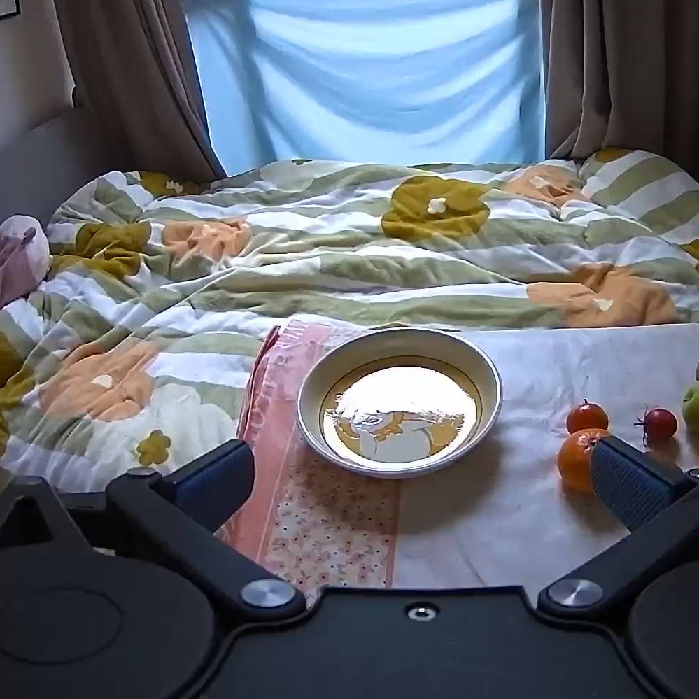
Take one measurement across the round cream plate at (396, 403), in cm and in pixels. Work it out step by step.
Real span ≈ 19.7 cm
Opposite edges: (297, 403), (500, 403)
Apparent span = 500 - 297 = 203 px
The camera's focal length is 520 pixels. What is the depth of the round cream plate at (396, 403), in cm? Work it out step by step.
Distance from the camera = focal length × real span / apparent span = 520 × 19.7 / 203 = 50.5 cm
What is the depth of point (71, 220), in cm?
117.6
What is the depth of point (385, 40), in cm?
149.6
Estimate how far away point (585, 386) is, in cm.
53.2
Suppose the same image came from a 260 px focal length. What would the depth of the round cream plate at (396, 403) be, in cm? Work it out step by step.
Distance from the camera = focal length × real span / apparent span = 260 × 19.7 / 203 = 25.2 cm
